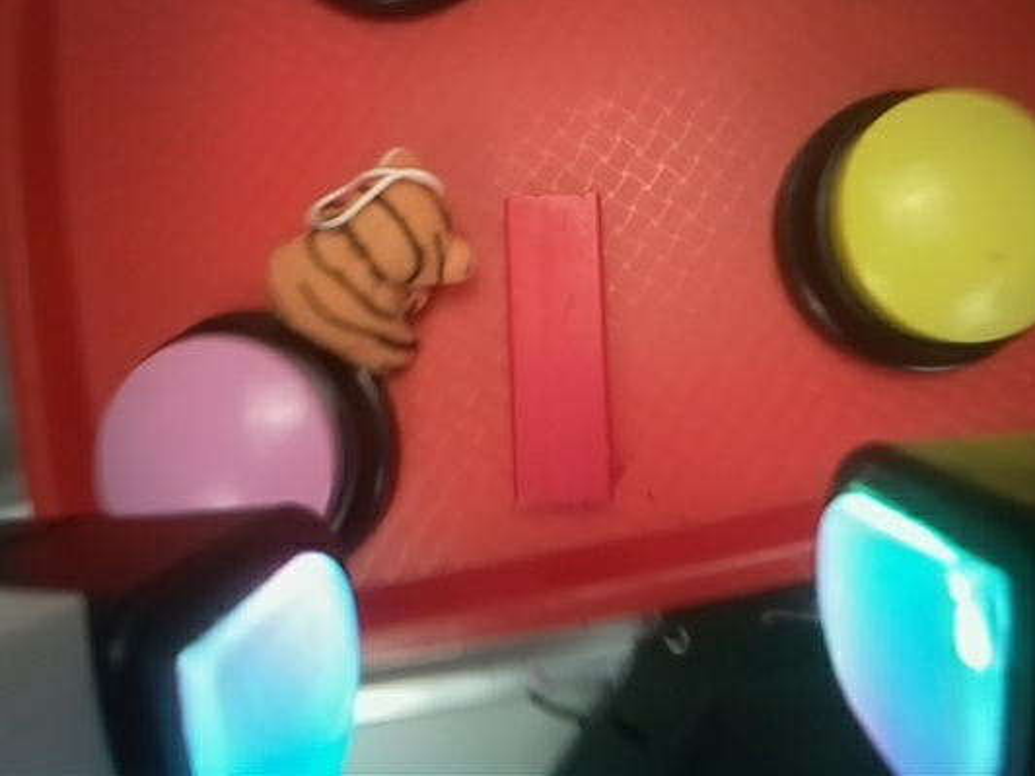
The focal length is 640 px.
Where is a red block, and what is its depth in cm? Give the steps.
Pixel: (557, 347)
Opposite edges: (551, 195), (564, 507)
Size in pixels = sqrt((564 - 551)**2 + (507 - 195)**2) = 312 px
Real size ~ 9.6 cm
Distance = focal length * real size / size in pixels = 640 * 9.6 / 312 = 19.7 cm
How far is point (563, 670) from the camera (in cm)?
20.9
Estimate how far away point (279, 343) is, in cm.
18.9
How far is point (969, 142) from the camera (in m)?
0.172
